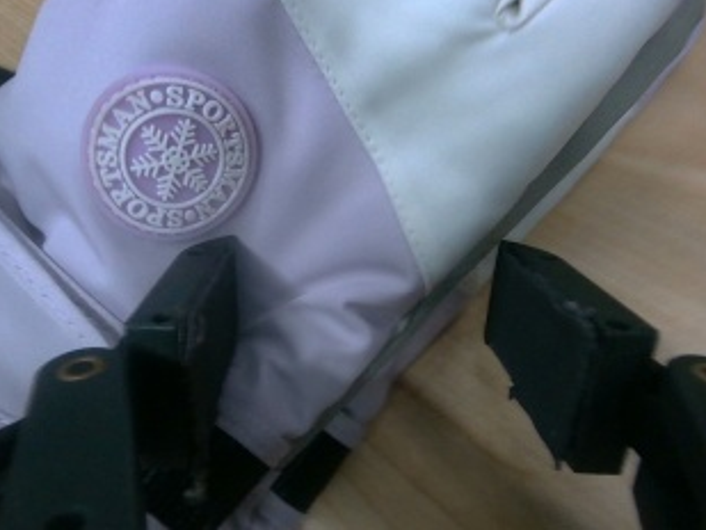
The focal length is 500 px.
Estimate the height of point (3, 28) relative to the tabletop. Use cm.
0.0
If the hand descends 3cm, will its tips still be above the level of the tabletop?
no
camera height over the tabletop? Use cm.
12.2
